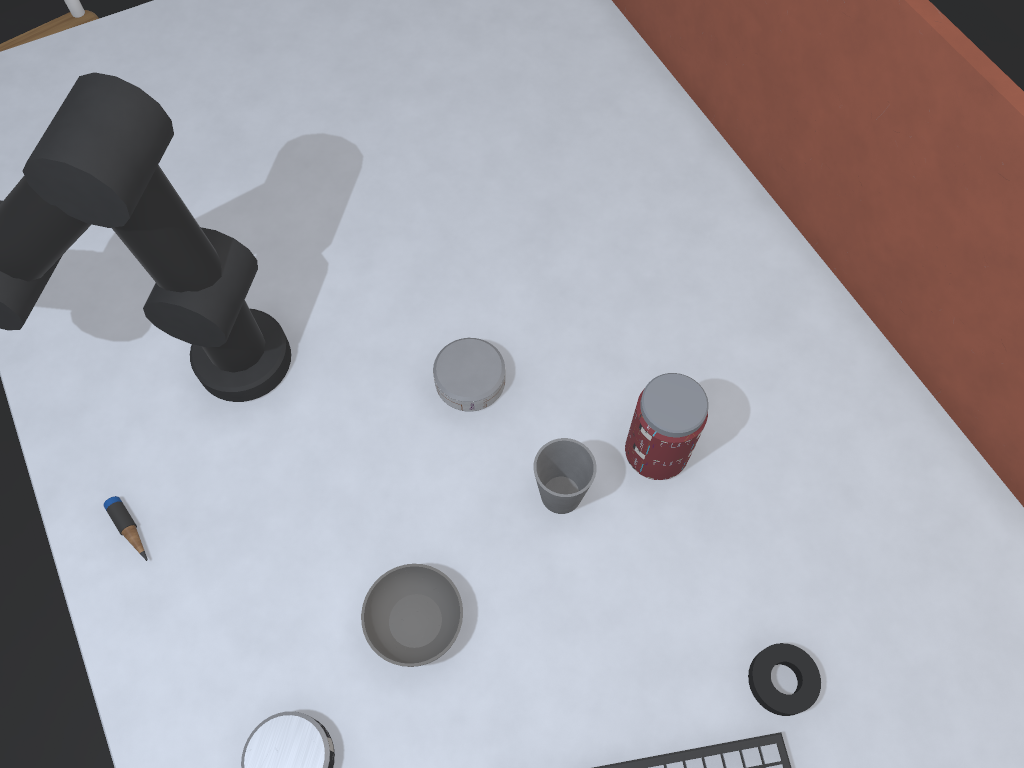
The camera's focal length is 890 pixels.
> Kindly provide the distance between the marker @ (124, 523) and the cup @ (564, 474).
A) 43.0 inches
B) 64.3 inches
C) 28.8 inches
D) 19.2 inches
D
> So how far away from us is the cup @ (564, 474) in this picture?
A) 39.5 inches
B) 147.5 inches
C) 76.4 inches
A
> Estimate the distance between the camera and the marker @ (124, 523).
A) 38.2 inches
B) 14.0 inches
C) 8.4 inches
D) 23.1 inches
A
